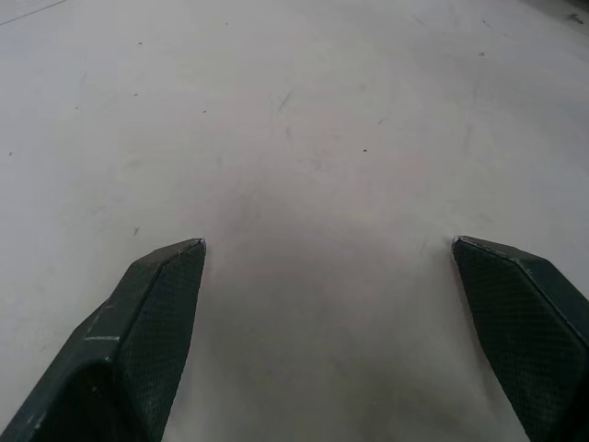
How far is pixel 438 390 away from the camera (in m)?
0.085

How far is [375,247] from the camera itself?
0.345 ft

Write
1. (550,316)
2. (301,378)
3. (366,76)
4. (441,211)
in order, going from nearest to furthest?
(550,316) → (301,378) → (441,211) → (366,76)

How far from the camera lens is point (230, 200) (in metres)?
0.116

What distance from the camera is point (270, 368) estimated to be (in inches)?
3.46

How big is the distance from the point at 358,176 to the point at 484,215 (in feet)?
0.132

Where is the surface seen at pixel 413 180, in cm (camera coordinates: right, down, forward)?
(3.9, -1.3, 11.8)

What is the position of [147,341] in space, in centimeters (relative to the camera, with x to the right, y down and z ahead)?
(-2.6, 2.1, 6.5)

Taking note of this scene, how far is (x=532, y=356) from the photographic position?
0.067 meters

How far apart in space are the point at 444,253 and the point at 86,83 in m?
0.156

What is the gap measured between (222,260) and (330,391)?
46 millimetres

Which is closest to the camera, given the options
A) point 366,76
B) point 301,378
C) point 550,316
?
point 550,316

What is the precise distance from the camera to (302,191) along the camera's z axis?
117mm

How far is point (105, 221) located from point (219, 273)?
42 mm

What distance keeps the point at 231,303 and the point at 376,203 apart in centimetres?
5.3

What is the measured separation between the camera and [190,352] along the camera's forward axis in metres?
0.090

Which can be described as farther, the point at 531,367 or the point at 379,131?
the point at 379,131

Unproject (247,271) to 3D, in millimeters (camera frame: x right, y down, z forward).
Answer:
(-13, 14, 103)

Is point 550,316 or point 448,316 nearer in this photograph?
point 550,316

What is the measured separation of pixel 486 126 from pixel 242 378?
11.7cm

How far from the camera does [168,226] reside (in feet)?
0.365

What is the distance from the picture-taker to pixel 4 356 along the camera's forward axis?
3.52 inches

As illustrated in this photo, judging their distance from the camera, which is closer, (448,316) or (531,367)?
(531,367)
